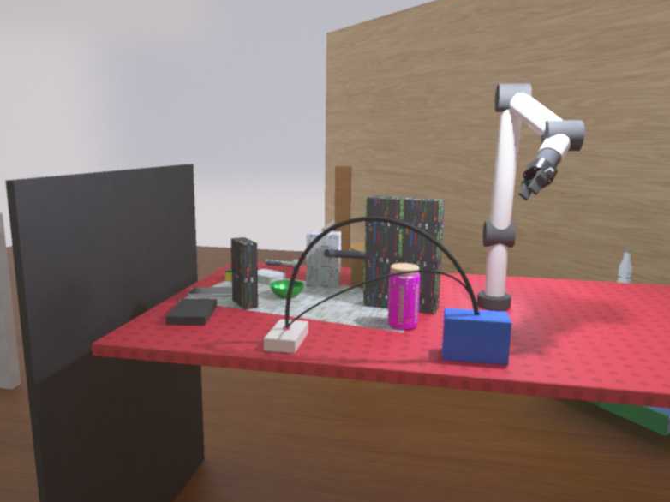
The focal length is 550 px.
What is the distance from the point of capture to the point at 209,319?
1343mm

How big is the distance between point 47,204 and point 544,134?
3.702ft

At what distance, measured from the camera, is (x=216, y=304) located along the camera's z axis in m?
1.44

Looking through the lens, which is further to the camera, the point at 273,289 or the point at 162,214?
the point at 162,214

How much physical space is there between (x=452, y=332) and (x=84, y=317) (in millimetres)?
918

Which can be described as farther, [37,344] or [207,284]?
[207,284]

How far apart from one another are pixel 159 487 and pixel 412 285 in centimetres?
118.7

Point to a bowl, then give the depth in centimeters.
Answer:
[284,284], 158.6 centimeters

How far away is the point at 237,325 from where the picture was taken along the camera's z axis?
130.9 centimetres

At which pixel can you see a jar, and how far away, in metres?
(403, 297), 1.265 metres

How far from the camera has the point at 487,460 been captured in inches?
86.93

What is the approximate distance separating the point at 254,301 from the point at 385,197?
17.37 inches

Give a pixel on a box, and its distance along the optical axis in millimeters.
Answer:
(322, 265), 1636 millimeters

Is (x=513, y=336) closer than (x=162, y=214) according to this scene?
Yes

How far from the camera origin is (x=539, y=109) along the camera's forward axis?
124.4 centimetres

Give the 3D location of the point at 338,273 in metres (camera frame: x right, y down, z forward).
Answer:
(0.012, 0.069, 1.647)

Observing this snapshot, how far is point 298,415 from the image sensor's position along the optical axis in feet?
8.37

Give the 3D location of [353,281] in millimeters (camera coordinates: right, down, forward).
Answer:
(57, 94, 1676)

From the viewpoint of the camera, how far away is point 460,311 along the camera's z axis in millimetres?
1137

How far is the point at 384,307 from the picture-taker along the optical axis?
1450 mm
